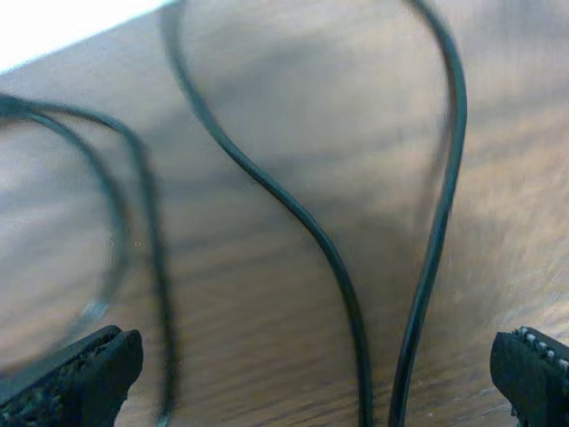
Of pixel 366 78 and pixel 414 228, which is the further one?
pixel 366 78

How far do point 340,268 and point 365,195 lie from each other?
0.104 feet

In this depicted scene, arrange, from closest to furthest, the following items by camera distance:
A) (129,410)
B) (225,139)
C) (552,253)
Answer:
(552,253)
(129,410)
(225,139)

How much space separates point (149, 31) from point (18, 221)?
11.7 cm

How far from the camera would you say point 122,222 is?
7.12 inches

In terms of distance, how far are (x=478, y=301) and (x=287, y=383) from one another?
7.5cm

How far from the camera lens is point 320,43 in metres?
0.183

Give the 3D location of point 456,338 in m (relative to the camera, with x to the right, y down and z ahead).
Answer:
(0.061, 0.044, 0.130)

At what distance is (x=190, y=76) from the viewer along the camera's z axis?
7.75 inches

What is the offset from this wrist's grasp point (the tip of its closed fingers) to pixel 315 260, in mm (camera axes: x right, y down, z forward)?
(5, -15, 57)

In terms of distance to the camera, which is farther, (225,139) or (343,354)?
(225,139)

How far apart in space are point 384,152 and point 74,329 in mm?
151

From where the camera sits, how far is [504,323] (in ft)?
0.420

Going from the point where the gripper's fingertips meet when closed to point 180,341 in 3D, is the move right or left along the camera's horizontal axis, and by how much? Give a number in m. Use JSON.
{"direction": "left", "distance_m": 0.049}

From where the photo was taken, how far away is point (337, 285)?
0.147 m

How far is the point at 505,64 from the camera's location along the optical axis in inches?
6.14

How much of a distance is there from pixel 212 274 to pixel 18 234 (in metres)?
0.104

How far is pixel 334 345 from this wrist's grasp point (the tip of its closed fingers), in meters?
0.049

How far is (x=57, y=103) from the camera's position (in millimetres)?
214

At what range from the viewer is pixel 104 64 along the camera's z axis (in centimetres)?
21.4

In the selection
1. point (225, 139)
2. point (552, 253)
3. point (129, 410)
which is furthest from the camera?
point (225, 139)

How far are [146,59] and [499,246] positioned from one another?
0.629ft

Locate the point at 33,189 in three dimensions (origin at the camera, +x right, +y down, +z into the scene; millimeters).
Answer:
(-123, -12, 201)

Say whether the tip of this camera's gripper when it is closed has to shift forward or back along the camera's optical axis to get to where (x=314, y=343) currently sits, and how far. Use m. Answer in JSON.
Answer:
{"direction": "forward", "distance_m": 0.048}

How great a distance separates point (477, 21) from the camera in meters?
0.166

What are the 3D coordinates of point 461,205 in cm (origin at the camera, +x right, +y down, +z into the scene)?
(6.9, -0.3, 14.4)

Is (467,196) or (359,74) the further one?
(359,74)
